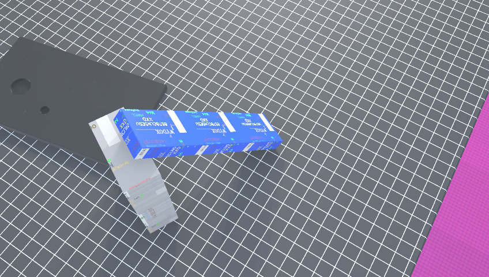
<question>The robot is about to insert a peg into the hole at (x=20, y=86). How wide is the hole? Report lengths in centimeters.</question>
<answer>2.4</answer>
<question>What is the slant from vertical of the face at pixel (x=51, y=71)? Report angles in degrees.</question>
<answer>90</answer>
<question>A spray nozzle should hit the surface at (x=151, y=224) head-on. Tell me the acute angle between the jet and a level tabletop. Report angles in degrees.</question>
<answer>0</answer>
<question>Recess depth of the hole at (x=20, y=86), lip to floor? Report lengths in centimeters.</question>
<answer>0.5</answer>
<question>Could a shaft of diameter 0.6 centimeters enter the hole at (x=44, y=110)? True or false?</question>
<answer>True</answer>
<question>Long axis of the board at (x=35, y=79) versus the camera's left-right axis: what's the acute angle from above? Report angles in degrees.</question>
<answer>21</answer>
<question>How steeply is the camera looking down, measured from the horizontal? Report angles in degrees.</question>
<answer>62</answer>
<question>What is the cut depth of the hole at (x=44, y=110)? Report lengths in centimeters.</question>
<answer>0.4</answer>
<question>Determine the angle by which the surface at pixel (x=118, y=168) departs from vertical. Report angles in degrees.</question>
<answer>90</answer>
